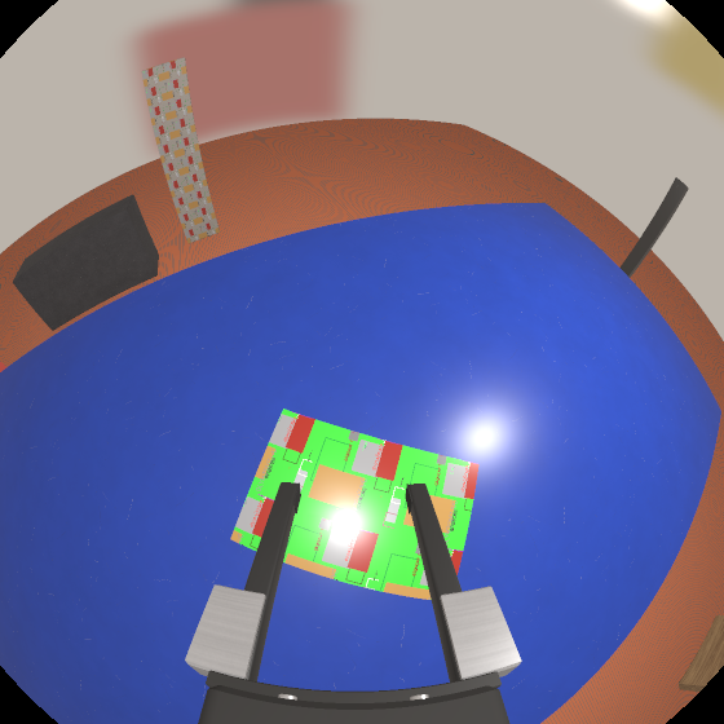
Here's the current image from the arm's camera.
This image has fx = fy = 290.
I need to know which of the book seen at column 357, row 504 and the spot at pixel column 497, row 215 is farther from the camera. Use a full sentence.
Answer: Of the book seen at column 357, row 504 and the spot at pixel column 497, row 215, the one sitting further away is the spot at pixel column 497, row 215.
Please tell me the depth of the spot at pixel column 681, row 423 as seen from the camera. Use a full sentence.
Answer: Looking through the camera, the spot at pixel column 681, row 423 is about 32.1 cm away.
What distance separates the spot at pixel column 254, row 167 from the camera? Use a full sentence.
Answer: The camera sees the spot at pixel column 254, row 167 at a depth of 210.0 cm.
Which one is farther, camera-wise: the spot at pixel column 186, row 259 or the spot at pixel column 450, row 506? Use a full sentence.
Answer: Comparing the spot at pixel column 186, row 259 with the spot at pixel column 450, row 506, the object at greater depth is the spot at pixel column 186, row 259.
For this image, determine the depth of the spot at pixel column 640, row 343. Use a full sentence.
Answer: The spot at pixel column 640, row 343 sits 42.0 cm from the camera.
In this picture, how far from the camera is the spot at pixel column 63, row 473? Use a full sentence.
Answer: Seen from the camera, the spot at pixel column 63, row 473 lies at a depth of 22.5 cm.
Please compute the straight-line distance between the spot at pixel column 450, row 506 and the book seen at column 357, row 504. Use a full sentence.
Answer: The straight-line distance between the spot at pixel column 450, row 506 and the book seen at column 357, row 504 is 9.1 cm.
